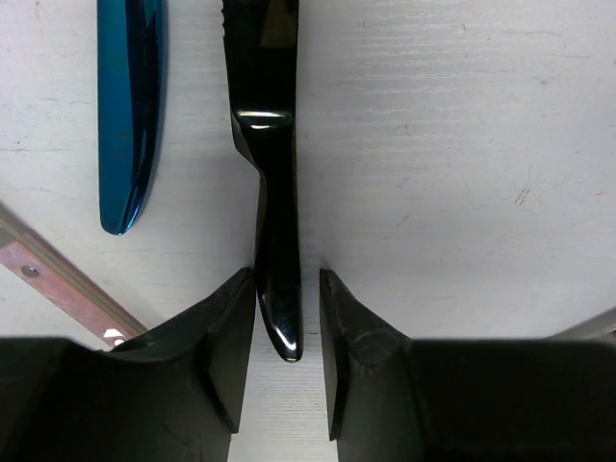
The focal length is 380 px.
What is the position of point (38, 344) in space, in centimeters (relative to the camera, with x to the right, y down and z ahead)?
(-2.4, 1.0, 3.4)

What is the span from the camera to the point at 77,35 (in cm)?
10.1

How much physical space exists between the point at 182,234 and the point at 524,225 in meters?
0.123

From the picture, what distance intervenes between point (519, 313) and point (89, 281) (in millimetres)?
180

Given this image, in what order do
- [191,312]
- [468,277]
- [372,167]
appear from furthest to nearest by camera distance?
[468,277]
[372,167]
[191,312]

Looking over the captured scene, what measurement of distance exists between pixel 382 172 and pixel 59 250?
4.91 inches

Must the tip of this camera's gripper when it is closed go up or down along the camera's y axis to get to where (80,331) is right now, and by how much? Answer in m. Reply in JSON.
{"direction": "down", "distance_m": 0.028}

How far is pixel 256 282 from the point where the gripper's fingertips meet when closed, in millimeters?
12

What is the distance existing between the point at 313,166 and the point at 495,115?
0.056 meters

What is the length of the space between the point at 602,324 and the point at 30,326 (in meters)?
0.251

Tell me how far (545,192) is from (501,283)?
0.136ft

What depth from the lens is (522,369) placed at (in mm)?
32

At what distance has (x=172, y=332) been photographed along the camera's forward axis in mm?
83

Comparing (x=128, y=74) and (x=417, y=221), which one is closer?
(x=128, y=74)

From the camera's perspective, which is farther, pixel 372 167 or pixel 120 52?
pixel 372 167

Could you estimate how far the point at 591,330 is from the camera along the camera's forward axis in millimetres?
159

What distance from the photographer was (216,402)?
3.17 inches

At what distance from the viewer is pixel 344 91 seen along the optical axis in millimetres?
109

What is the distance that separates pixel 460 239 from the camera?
13.8 centimetres

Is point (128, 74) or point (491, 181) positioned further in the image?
point (491, 181)

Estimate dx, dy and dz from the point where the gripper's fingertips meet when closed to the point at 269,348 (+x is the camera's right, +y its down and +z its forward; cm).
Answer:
(-0.9, 3.7, 2.7)

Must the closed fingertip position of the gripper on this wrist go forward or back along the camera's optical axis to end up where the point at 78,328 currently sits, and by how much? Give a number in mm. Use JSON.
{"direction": "forward", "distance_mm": 21}

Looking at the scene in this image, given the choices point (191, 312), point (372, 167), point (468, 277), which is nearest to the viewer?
point (191, 312)

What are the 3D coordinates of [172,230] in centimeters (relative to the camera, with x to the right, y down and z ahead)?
(-4.7, -0.2, 13.8)

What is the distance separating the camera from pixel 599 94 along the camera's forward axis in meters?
0.108

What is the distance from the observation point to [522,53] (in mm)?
102

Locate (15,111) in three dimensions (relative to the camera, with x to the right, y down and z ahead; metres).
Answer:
(-0.087, -0.038, 0.114)
